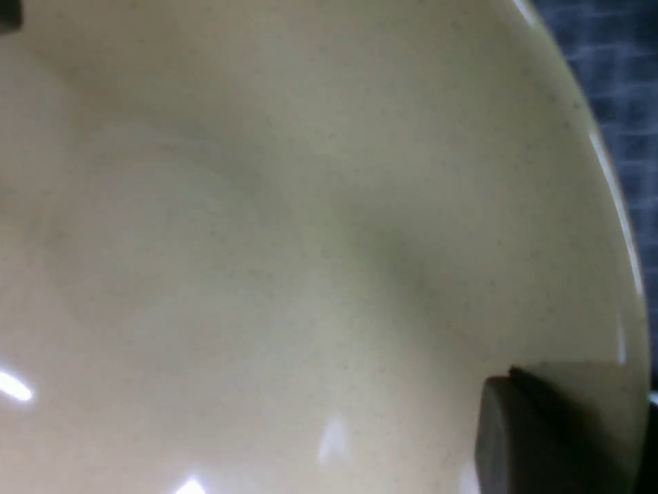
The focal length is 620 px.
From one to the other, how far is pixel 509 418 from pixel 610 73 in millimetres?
122

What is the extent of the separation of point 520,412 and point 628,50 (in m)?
0.124

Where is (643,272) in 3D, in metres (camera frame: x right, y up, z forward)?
(0.094, -0.008, 0.189)

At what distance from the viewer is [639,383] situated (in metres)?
0.095

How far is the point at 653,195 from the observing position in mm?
184

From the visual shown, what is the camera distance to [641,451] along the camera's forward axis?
8.9 centimetres

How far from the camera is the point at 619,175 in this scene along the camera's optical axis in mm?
183

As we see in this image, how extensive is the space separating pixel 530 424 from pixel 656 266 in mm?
119

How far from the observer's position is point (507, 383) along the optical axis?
0.104 meters

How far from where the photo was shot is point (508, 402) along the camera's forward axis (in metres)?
0.098

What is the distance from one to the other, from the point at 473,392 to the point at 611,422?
0.028 m

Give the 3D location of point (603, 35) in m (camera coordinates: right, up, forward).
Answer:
(0.075, 0.058, 0.174)

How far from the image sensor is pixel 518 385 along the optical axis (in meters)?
0.113

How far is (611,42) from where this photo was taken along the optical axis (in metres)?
0.174

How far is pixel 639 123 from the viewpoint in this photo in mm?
179

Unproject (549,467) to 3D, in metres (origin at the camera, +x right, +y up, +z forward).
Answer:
(0.030, -0.030, 0.085)
